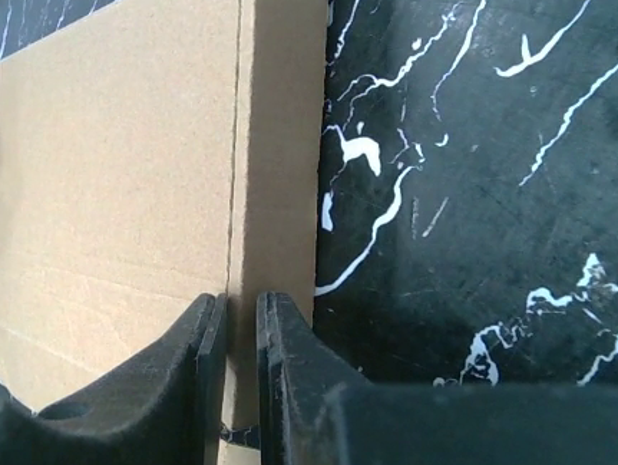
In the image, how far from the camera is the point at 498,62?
0.130m

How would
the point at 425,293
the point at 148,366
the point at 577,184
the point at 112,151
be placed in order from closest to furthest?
the point at 148,366 → the point at 577,184 → the point at 425,293 → the point at 112,151

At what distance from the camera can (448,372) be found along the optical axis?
13.7 centimetres

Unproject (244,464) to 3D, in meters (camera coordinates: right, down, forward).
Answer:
(-0.018, 0.063, 0.151)

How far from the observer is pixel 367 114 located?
0.157 metres

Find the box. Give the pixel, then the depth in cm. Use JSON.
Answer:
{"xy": [129, 162], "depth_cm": 18.1}

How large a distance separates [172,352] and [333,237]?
7.9cm

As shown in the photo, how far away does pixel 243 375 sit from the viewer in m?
0.142

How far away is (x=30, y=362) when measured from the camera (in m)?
0.236

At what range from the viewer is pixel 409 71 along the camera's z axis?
0.147m

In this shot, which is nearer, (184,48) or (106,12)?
(184,48)

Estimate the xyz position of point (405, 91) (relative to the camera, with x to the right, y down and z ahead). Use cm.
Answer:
(2.5, -3.6, 14.8)

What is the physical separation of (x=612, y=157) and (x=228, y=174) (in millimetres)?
87

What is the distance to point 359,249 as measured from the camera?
15.8cm

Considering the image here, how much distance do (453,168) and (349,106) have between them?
0.039m

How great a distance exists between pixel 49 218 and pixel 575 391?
0.226 metres

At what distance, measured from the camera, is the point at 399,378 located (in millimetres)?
147

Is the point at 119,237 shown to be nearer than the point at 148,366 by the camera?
No
